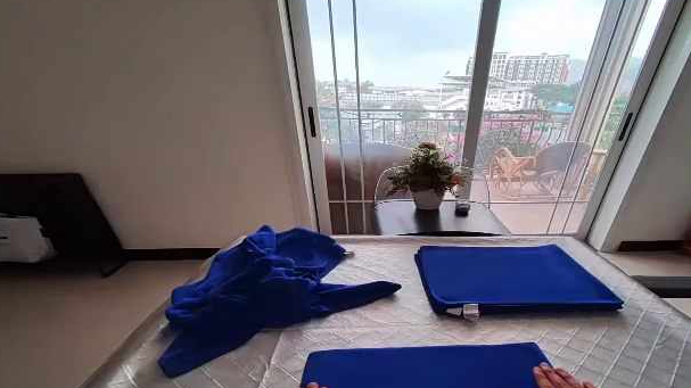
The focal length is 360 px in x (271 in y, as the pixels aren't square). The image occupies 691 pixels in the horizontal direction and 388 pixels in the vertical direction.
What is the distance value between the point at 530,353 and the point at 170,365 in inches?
19.86

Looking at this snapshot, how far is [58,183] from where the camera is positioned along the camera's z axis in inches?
85.63

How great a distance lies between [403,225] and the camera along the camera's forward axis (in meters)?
1.240

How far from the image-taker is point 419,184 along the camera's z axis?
1156mm

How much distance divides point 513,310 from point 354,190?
67.93 inches

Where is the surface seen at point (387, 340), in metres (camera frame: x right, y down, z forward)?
(0.059, 0.289, 0.494)

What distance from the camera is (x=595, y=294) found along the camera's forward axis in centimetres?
56.4

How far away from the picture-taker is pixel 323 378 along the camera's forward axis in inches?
16.44

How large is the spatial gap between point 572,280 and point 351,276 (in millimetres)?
437

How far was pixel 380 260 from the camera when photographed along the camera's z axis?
794 mm

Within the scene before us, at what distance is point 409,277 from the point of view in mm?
693

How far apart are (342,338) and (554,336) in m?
0.334

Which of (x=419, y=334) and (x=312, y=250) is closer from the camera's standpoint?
(x=419, y=334)

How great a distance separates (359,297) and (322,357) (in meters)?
0.179

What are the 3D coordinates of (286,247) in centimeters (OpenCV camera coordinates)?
(-13.4, 16.4, 83.9)

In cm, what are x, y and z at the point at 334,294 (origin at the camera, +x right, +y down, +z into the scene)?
(-2.3, 23.7, 62.6)

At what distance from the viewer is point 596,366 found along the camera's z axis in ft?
1.319

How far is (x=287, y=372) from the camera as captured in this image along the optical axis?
0.448 metres

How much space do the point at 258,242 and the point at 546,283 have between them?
2.047 ft
